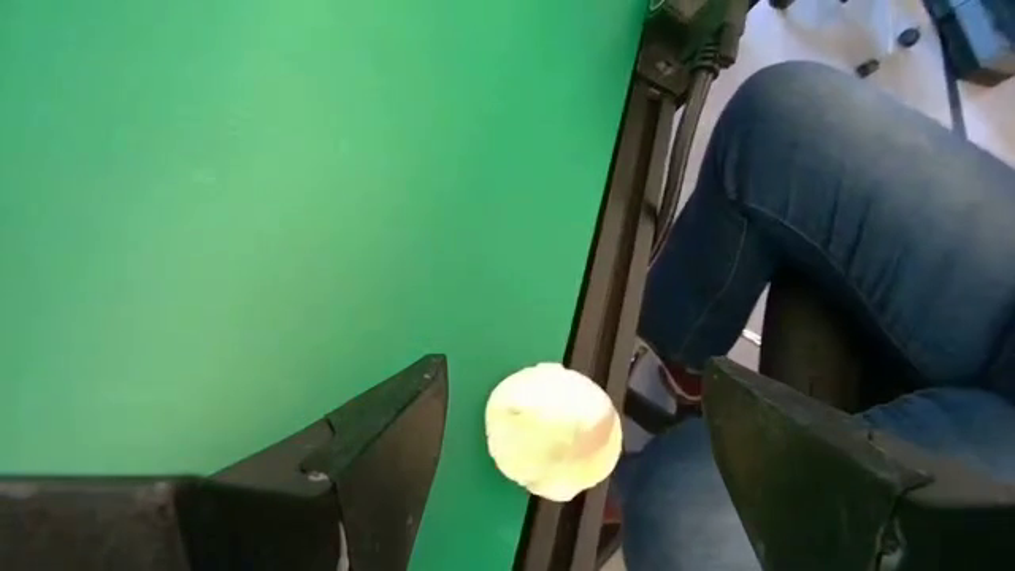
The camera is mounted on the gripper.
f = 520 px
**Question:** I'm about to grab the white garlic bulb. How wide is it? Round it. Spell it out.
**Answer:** three centimetres

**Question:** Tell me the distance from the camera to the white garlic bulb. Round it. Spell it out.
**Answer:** twelve centimetres

